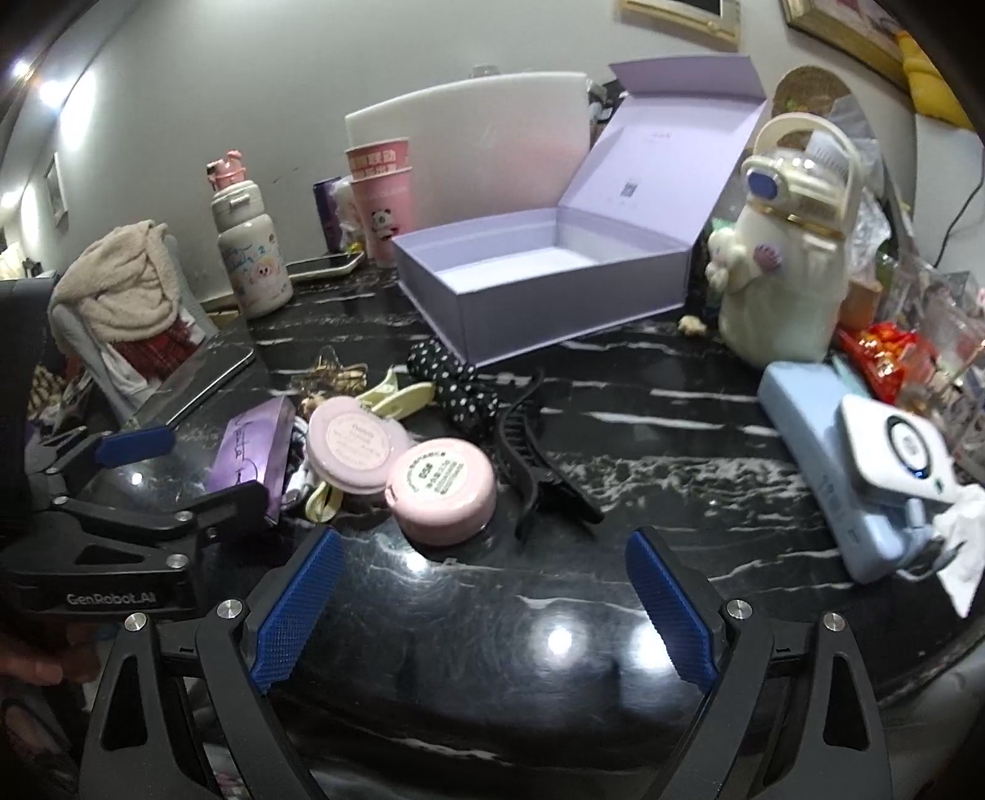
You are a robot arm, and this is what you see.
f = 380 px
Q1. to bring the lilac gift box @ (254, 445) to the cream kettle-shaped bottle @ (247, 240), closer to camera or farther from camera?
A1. Farther

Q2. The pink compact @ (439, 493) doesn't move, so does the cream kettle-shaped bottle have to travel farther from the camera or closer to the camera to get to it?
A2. Closer

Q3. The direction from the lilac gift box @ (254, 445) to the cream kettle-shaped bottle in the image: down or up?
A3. Up

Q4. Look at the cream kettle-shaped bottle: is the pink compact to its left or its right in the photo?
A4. Right

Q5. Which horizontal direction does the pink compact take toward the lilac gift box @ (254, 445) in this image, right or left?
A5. Left

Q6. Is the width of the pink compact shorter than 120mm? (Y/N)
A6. Y

